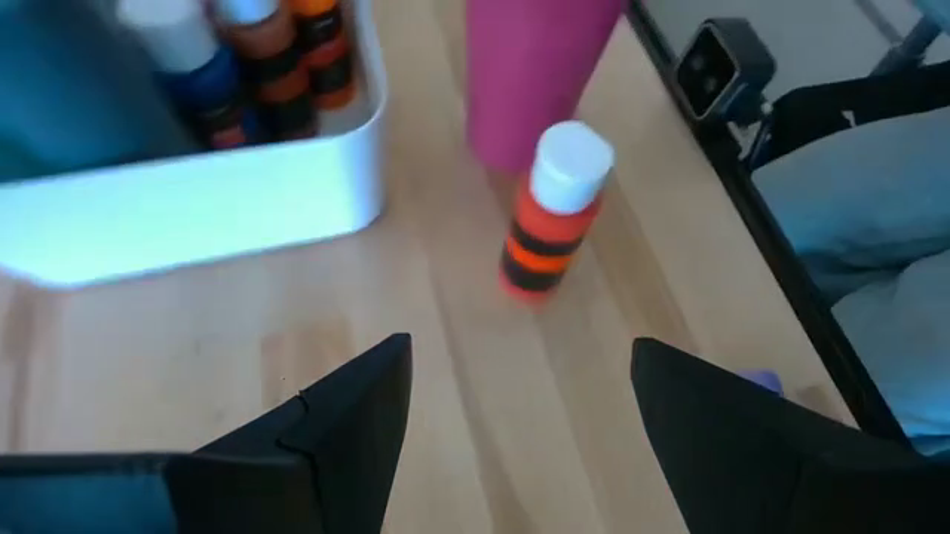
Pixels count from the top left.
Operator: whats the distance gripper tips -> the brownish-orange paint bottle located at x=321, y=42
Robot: 21.5 centimeters
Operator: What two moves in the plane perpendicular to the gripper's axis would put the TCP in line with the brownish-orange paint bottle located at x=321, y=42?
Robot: left: 9.3 centimeters, up: 8.3 centimeters
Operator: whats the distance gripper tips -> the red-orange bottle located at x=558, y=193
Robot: 7.8 centimeters
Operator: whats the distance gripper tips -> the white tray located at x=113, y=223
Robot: 18.7 centimeters
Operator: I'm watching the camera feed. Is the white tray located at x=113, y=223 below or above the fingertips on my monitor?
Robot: above
